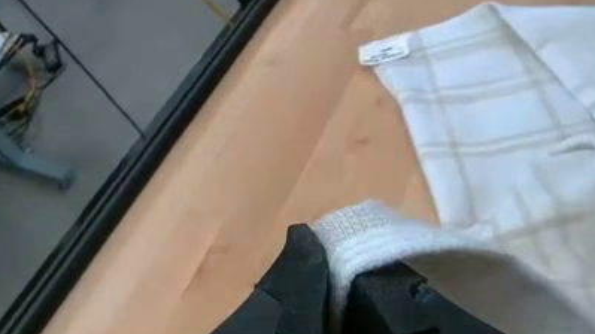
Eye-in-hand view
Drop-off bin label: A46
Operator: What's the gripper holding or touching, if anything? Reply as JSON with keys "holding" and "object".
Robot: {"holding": true, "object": "white fabric"}
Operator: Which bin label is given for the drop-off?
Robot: The drop-off bin label is A46.
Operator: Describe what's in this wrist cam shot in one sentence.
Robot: A black gripper has hold of some white fabric over a light wood tabletop, with a pale plaid cloth lying on the right and grey floor past the table's black edge.
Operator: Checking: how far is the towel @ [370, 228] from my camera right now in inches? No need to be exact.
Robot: 4 in
